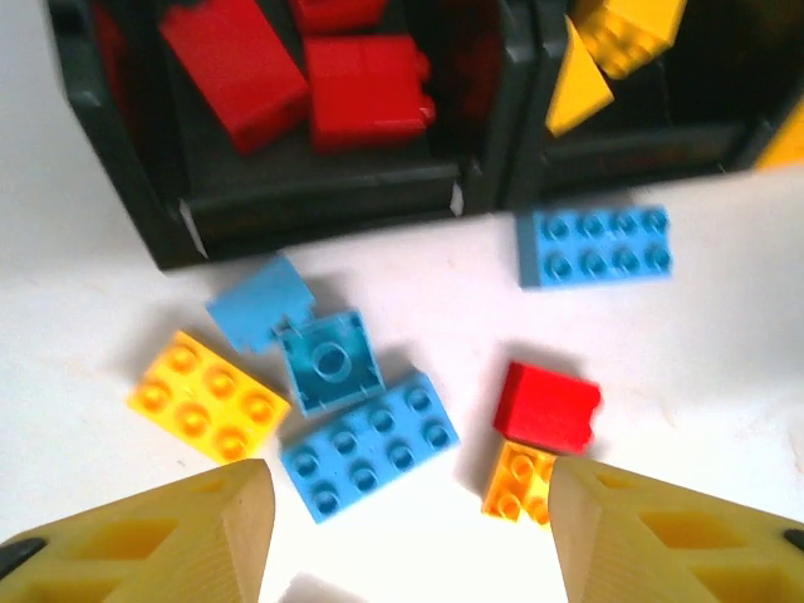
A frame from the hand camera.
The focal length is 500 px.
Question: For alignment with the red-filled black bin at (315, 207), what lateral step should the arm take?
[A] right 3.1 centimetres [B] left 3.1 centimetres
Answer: B

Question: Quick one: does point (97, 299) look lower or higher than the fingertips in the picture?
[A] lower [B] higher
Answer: B

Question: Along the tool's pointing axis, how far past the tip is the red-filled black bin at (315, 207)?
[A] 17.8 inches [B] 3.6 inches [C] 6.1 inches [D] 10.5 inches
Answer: B

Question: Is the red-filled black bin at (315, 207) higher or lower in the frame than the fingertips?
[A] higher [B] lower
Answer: A

